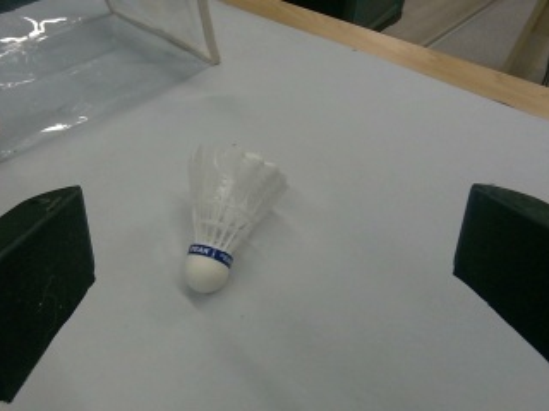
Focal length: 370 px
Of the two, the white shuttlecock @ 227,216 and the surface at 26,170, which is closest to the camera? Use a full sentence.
Of the white shuttlecock @ 227,216 and the surface at 26,170, the one in front from the camera's view is the white shuttlecock @ 227,216.

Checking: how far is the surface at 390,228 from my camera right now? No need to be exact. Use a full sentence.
The image puts the surface at 390,228 at a depth of 25 cm.

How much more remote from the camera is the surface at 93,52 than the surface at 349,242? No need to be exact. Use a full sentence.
Subtracting the depth of the surface at 349,242 from that of the surface at 93,52 gives 16 cm.

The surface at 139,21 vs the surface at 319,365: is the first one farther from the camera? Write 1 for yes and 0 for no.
1

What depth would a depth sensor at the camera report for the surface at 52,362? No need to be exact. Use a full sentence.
From the viewpoint of this photo, the surface at 52,362 is 18 cm away.

